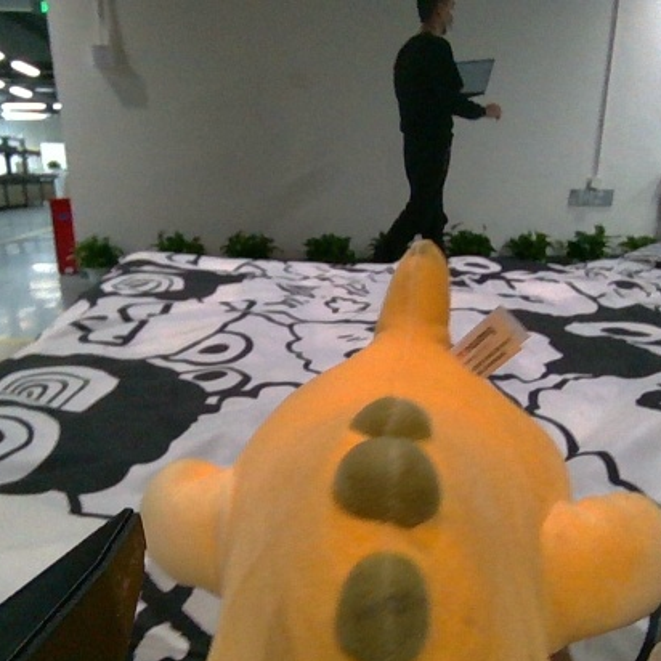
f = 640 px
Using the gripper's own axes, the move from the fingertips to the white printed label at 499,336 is 2.4 inches right, 2.1 inches down and 7.4 inches forward.
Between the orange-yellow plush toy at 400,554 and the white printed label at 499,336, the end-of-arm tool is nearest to the orange-yellow plush toy.
